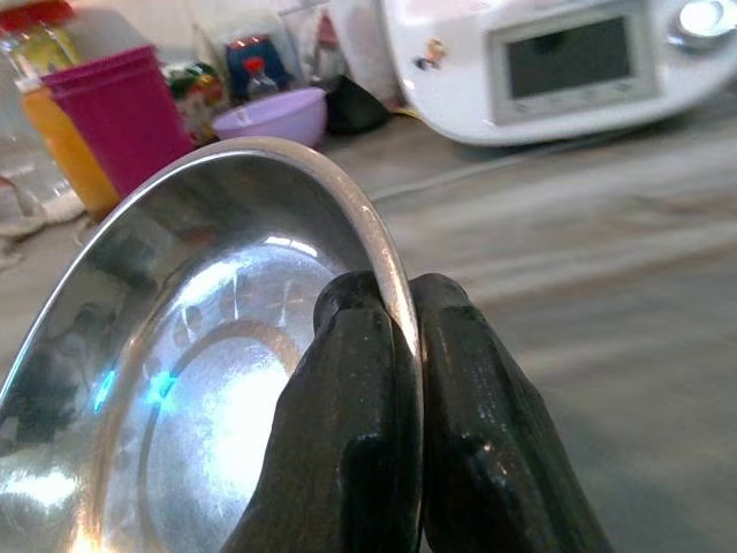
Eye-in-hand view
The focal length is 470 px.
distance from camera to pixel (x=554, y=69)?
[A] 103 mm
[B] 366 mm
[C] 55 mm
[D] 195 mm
[B]
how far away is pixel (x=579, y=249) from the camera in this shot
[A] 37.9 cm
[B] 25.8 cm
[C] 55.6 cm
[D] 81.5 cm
[B]
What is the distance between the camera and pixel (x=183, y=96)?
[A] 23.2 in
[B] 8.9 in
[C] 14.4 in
[A]
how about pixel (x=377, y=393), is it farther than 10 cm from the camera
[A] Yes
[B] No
[B]
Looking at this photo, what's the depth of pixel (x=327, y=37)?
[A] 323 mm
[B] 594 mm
[B]
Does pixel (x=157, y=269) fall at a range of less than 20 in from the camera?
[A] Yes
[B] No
[A]
